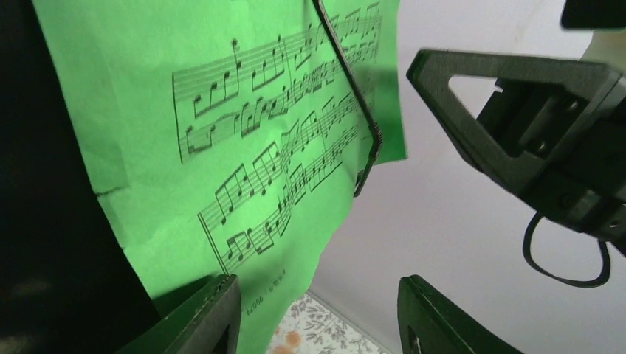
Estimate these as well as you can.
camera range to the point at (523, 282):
535 mm.
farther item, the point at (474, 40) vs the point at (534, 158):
The point at (474, 40).
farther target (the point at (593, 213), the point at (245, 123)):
The point at (593, 213).
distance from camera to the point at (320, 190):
156 mm.
